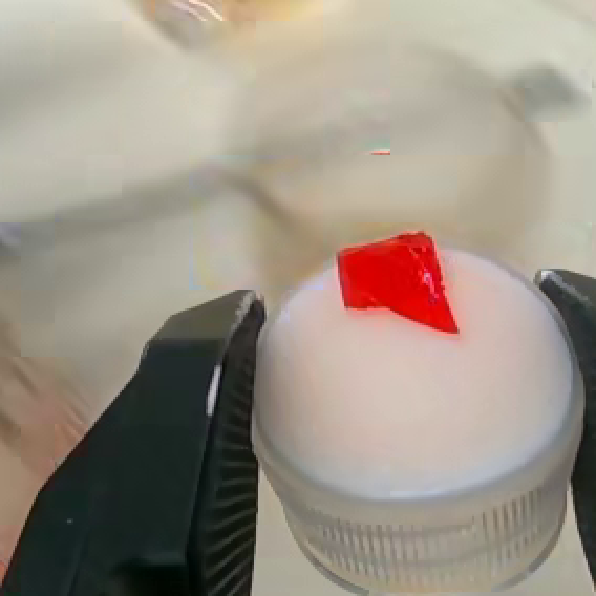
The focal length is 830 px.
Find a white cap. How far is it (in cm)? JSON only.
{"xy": [414, 443], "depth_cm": 7.6}
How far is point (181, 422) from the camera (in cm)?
7.0
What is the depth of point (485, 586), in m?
0.08
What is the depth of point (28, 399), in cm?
20.7
